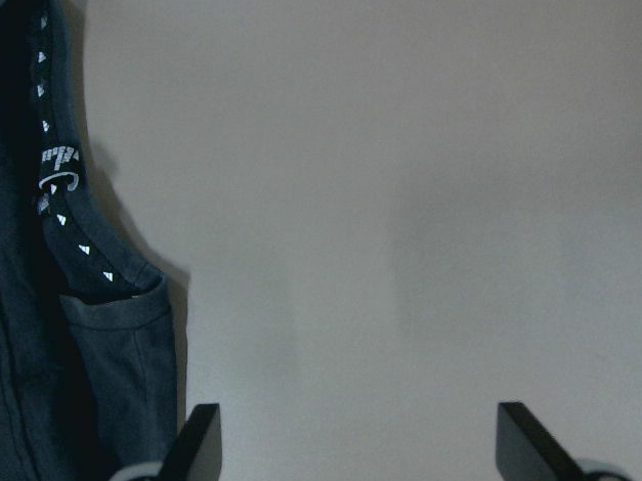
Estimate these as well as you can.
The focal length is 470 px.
Please report the distance between the lens and the spot at (x=184, y=15).
Options: 52.0 cm | 28.6 cm

28.6 cm

Checking: how far is the spot at (x=107, y=275) from my camera right now?
Options: 44.9 cm | 25.8 cm

25.8 cm

what's the real distance the spot at (x=385, y=358) to the spot at (x=138, y=395)
Options: 6.4 cm | 12.7 cm

12.7 cm

Say the depth of the spot at (x=138, y=395).
Options: 49.2 cm | 24.3 cm | 99.6 cm | 201.9 cm

24.3 cm

For this image, is the camera closer to the spot at (x=385, y=358) or not, when compared with the spot at (x=34, y=81)?
Options: Yes | No

Yes

So how far away from us is the spot at (x=159, y=146) in this picture?
Options: 26.9 cm | 17.6 cm

26.9 cm

